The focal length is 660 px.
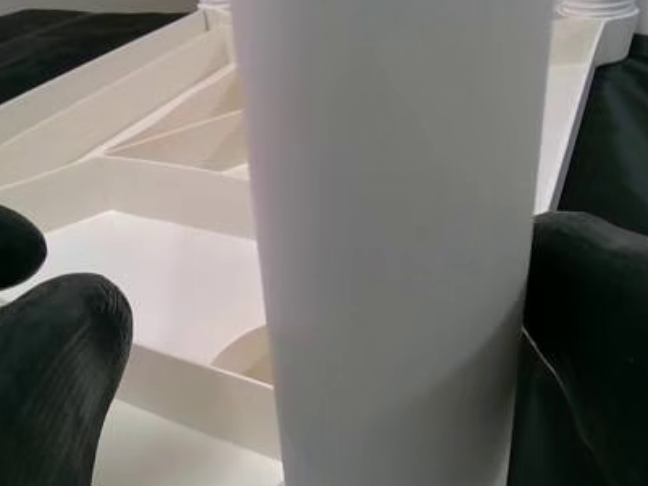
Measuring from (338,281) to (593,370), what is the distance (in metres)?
0.03

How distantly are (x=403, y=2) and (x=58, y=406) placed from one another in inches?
2.12

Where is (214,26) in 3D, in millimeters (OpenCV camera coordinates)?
(-93, -184, 541)

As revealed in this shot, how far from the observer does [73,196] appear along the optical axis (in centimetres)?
31.3

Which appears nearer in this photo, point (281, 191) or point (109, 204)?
point (281, 191)

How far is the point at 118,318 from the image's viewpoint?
3.61 inches

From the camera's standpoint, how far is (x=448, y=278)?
7.5 centimetres

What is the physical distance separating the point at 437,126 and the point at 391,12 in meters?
0.01

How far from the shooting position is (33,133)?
36.8 centimetres

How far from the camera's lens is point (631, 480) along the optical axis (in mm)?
74

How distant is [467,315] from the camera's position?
7.8 centimetres

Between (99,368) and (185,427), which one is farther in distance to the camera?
(185,427)

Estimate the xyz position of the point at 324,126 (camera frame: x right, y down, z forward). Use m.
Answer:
(0.000, -0.012, 0.067)

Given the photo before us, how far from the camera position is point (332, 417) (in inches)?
3.30

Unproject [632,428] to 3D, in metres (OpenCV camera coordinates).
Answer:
(0.032, 0.019, 0.072)

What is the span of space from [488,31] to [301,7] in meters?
0.02

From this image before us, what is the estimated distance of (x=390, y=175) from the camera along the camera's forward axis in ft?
0.23

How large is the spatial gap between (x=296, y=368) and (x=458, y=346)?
0.02m

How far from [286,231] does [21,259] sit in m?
0.08

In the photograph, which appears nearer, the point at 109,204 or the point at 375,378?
the point at 375,378

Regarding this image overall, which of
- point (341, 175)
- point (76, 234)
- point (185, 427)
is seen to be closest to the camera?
point (341, 175)

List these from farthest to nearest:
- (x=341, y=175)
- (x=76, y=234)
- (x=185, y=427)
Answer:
(x=76, y=234)
(x=185, y=427)
(x=341, y=175)

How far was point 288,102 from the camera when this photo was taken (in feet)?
0.22
